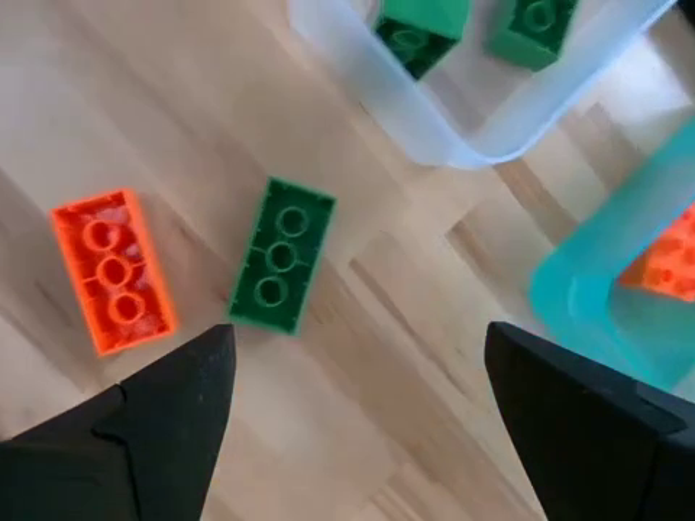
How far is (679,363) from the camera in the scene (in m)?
0.276

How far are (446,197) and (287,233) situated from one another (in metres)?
0.089

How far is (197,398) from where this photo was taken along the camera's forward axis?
0.082 metres

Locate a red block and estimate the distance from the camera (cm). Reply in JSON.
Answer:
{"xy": [113, 271], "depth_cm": 19.3}

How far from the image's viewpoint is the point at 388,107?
204 millimetres

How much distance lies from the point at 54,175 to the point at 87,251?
0.141 feet

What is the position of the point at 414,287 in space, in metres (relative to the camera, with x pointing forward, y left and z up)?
(0.242, -0.034, -0.014)

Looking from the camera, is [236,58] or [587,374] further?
[236,58]

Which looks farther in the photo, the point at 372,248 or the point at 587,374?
the point at 372,248

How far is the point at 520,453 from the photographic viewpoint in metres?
0.094

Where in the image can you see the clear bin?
[458, 122]

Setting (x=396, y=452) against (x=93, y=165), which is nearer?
(x=93, y=165)

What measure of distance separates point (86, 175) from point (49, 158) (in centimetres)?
1.7

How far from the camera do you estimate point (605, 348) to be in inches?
8.27

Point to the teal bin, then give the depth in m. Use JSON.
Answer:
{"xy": [603, 291], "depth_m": 0.196}

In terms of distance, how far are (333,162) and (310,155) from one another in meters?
0.012

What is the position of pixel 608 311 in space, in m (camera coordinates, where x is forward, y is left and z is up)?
(0.264, -0.143, -0.028)

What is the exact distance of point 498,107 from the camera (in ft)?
0.819

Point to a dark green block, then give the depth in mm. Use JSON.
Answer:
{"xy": [281, 252], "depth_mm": 206}

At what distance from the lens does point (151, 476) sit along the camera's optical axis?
0.214 feet

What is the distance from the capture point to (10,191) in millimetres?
198
